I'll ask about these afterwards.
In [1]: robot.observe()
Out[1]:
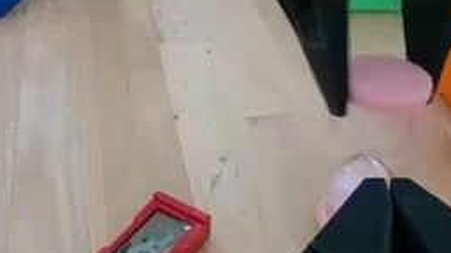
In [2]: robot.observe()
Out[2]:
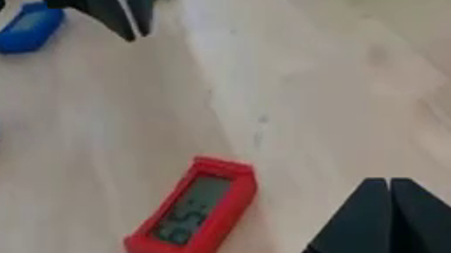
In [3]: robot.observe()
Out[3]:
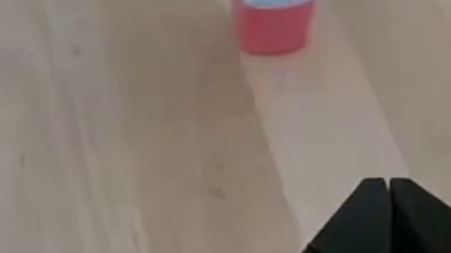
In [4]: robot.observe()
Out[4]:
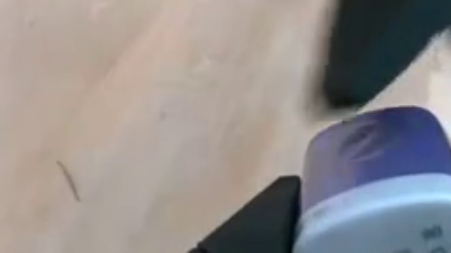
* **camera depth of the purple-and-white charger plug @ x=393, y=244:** 7.8cm.
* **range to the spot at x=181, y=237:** 19.2cm.
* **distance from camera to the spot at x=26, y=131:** 18.2cm.
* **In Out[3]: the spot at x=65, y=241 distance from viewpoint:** 19.3cm.
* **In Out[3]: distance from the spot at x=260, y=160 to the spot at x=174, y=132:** 3.3cm.
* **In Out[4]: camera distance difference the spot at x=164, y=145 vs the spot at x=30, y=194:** 2.8cm.
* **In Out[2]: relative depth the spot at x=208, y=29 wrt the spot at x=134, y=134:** 9.6cm.
